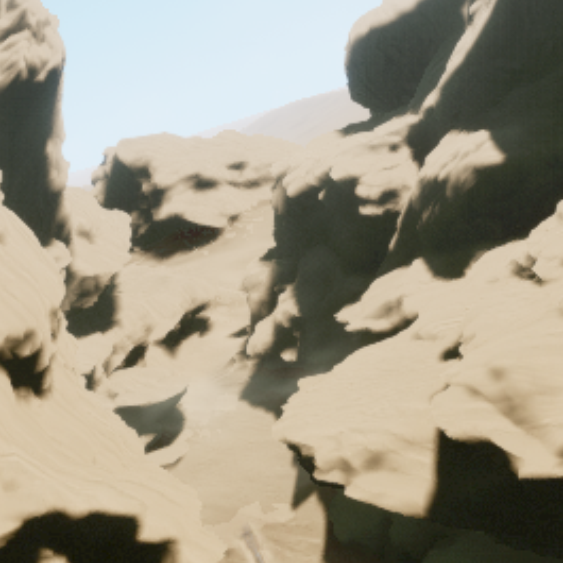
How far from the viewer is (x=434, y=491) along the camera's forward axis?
3219cm

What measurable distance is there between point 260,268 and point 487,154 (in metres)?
29.8

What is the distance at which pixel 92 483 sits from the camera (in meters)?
25.8

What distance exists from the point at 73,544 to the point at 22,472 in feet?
11.1

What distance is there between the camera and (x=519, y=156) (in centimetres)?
5242

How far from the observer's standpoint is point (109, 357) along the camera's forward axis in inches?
2801

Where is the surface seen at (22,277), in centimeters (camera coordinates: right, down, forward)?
(-1381, -21, 3443)

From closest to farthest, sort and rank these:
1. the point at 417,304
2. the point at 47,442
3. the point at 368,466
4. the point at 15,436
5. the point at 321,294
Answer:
the point at 15,436 → the point at 47,442 → the point at 368,466 → the point at 417,304 → the point at 321,294

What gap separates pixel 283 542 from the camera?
169 feet

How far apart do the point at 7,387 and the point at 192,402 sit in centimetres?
3906

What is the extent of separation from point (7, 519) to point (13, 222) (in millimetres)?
19080

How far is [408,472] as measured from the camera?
1302 inches

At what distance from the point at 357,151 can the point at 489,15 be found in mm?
15523

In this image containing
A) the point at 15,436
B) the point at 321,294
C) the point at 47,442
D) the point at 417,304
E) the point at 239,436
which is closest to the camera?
the point at 15,436

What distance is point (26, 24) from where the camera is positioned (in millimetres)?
57884

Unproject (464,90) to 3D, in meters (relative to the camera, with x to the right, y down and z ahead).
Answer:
(15.27, -16.48, 61.56)

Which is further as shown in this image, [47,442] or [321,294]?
[321,294]

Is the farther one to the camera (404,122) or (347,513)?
(404,122)

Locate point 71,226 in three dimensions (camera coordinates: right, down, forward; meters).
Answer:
(-23.85, -6.17, 73.79)

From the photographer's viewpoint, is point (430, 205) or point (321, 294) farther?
point (321, 294)

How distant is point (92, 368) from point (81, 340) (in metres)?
9.71

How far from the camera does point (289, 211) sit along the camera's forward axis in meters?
76.9

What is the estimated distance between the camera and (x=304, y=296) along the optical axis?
67161mm
